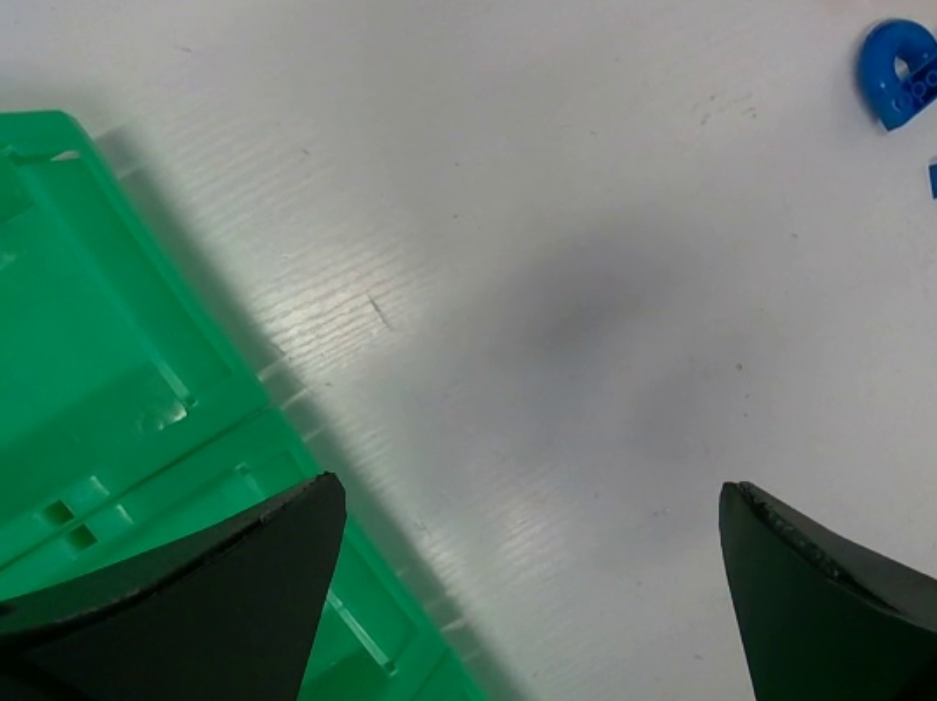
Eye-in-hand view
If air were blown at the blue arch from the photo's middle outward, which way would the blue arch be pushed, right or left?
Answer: Right.
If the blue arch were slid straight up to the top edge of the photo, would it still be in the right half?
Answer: Yes.
